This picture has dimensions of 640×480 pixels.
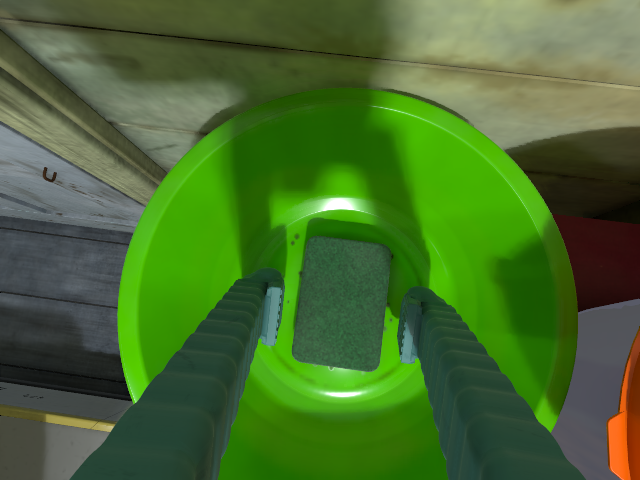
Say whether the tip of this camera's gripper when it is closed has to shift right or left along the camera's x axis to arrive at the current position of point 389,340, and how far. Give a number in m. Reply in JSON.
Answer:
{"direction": "right", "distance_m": 0.041}

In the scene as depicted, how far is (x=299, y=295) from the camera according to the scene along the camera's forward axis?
32.0 cm

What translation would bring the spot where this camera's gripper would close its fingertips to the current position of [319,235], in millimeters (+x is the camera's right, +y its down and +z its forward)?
(-15, -54, 60)

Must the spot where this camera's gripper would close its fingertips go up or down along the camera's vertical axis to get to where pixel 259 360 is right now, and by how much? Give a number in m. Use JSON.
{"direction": "down", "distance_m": 0.046}

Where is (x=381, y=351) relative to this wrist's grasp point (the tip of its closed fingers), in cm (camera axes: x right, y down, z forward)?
(3.4, 3.8, 4.2)

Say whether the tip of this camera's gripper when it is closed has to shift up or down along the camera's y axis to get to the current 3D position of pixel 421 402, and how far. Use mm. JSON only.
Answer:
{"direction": "down", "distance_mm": 72}

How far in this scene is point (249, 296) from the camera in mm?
240

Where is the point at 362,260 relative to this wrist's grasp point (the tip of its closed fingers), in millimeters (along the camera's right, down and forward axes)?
(17, -35, 24)

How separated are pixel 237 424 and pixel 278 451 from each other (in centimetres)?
3.3

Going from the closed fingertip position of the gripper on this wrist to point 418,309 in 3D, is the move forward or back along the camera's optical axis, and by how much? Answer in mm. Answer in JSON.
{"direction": "back", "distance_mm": 37}

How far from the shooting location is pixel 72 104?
37.7 cm

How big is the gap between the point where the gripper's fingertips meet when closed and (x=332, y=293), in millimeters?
23

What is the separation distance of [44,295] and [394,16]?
1.21 m

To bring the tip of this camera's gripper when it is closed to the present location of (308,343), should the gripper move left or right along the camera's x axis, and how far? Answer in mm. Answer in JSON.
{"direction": "left", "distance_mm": 23}

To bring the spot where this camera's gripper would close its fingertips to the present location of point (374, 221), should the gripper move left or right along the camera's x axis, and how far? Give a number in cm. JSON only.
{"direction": "right", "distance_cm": 3.1}

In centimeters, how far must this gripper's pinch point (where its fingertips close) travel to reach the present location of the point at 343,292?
2.3

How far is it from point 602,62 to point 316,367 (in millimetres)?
279

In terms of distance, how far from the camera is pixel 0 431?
31.58 inches

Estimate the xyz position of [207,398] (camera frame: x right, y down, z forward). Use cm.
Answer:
(-3.0, 4.3, 11.6)

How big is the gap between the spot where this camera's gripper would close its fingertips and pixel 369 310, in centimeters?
2.8
